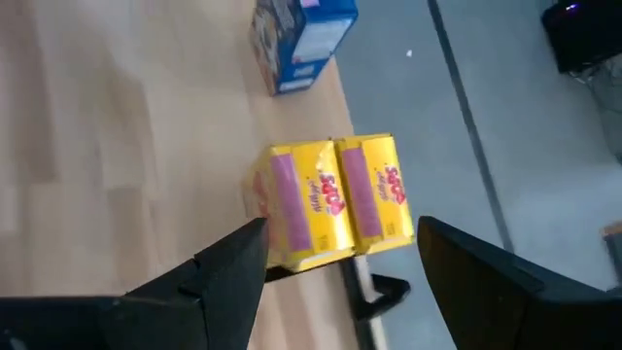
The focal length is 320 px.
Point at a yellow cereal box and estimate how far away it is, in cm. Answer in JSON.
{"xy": [367, 154], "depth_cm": 19.7}
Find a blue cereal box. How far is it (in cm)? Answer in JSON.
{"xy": [298, 28], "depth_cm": 22.0}
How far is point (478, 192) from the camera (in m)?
1.709
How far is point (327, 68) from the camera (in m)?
0.348
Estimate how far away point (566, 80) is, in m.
2.196
